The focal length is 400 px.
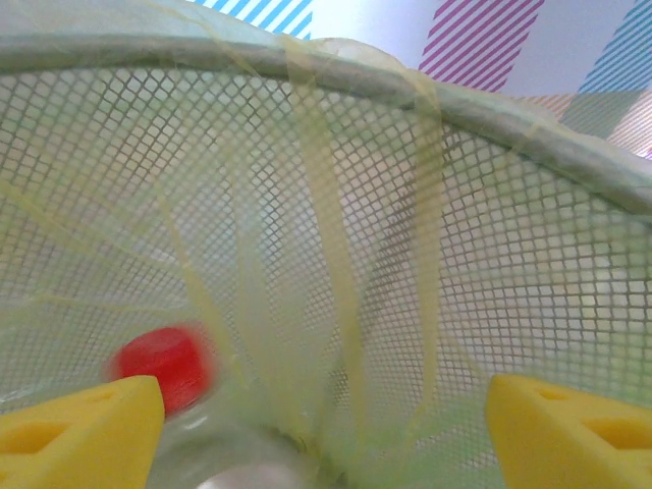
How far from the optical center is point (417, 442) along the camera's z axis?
0.19m

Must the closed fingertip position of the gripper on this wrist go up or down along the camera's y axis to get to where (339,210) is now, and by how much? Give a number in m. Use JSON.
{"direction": "up", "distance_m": 0.047}

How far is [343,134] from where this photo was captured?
0.371ft

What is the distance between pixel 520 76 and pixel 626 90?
0.455 feet

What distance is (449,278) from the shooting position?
12.6 centimetres

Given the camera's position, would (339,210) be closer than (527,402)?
No

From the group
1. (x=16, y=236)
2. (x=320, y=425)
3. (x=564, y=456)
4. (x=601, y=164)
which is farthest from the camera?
(x=320, y=425)

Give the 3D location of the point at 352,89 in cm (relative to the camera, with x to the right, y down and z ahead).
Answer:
(0.9, -4.2, 10.6)

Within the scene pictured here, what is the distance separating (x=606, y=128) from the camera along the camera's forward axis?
0.42 m

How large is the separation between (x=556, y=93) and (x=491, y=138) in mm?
335

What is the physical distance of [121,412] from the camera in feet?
0.25

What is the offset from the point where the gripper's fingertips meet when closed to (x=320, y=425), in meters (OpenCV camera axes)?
(-0.001, 0.079, 0.161)

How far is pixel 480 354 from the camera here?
0.428 ft

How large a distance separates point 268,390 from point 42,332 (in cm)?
12.3

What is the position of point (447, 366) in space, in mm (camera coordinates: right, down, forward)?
(46, 44, 145)

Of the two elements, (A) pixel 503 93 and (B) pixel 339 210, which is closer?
(B) pixel 339 210

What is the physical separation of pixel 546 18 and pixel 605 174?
0.28 meters

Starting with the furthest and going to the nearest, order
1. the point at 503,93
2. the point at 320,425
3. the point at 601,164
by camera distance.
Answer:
the point at 503,93 → the point at 320,425 → the point at 601,164

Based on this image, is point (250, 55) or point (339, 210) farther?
point (339, 210)

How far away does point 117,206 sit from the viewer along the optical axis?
128 millimetres

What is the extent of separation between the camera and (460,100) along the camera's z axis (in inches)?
3.96

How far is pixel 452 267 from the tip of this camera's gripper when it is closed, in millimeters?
58

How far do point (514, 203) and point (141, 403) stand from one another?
100mm

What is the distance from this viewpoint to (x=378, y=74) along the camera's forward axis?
10.4 cm

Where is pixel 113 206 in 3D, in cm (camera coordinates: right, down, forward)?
(-6.6, -1.3, 12.7)

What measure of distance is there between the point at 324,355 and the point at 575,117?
371 mm

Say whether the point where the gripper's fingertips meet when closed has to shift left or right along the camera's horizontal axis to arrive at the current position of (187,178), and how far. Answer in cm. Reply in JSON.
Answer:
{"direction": "left", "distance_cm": 4.3}
